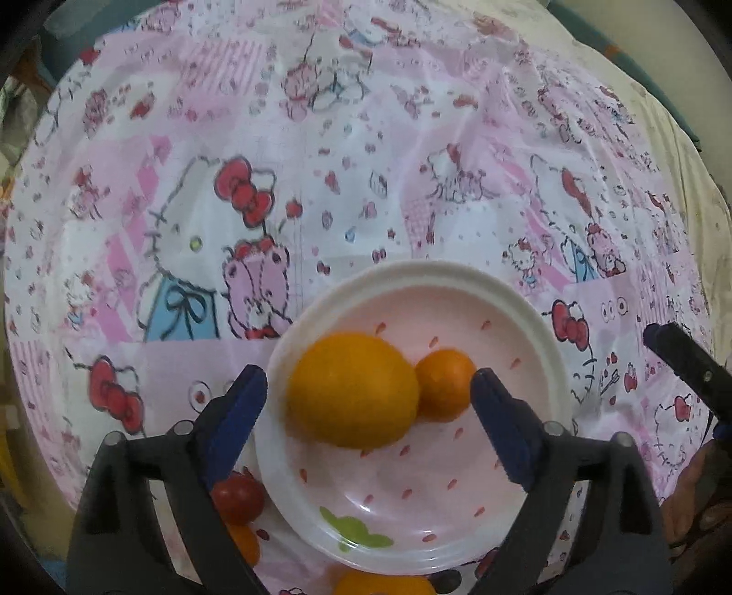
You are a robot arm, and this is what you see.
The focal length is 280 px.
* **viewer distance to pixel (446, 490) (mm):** 147
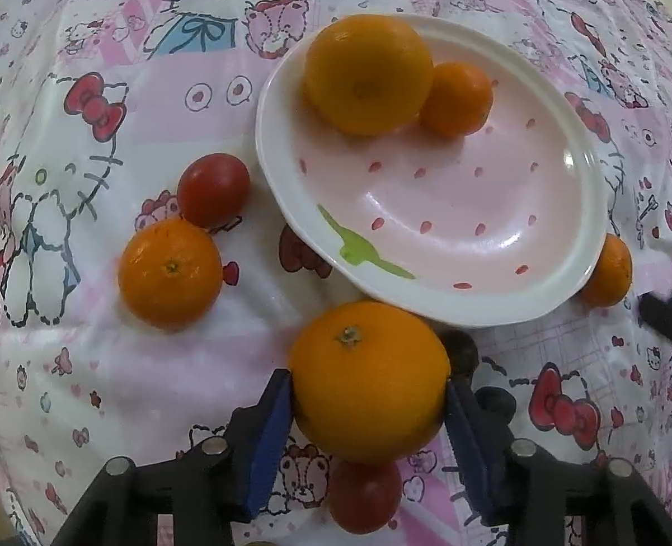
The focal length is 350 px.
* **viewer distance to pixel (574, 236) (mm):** 157
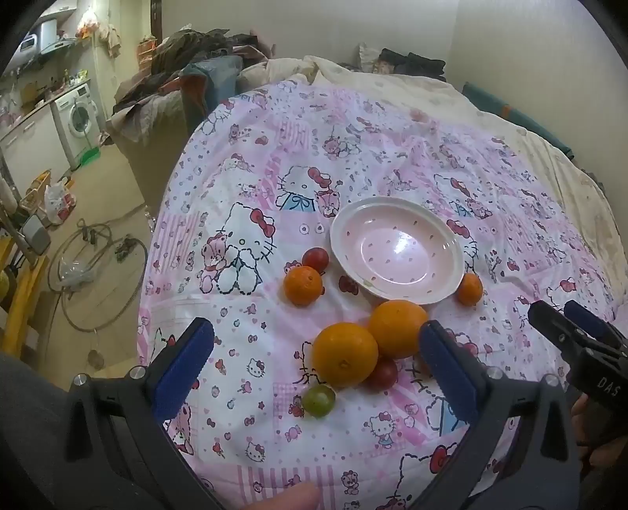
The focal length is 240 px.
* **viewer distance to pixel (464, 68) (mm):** 1096
